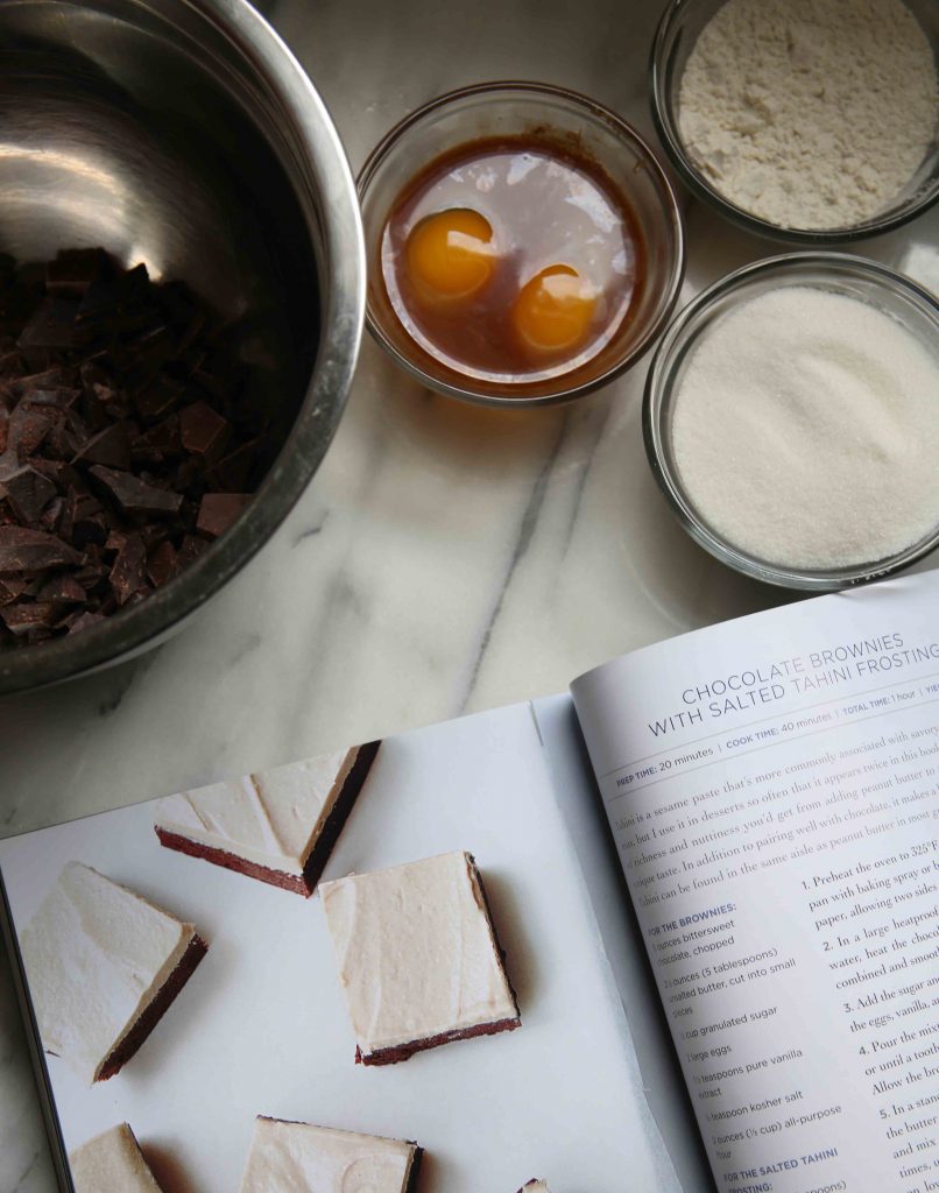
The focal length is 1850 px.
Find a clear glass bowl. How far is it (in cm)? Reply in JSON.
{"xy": [515, 120], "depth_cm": 67.4}
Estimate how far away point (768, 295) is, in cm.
65.5
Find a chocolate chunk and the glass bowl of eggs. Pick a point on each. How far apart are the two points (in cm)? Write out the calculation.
Chocolate chunk: pixel (136, 493), depth ≈ 62.1 cm
Glass bowl of eggs: pixel (517, 245), depth ≈ 66.2 cm
Gap across the image ≈ 15.8 cm
Depth gap = 66.2 − 62.1 = 4.1 cm
Distance = √(gap across the image² + depth gap²) = √(15.8² + 4.1²) = 16.3 cm
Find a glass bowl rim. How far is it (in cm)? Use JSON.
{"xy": [665, 212], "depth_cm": 65.9}
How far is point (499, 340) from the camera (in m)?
0.661
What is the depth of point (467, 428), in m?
0.668
